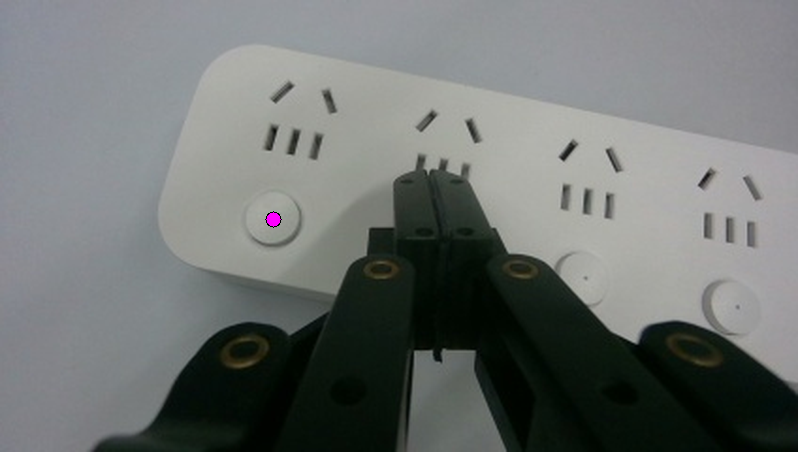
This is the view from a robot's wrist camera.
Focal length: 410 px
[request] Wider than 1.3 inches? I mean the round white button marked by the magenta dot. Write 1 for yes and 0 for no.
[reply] 0
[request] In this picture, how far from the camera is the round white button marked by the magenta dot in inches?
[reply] About 4.2 inches.
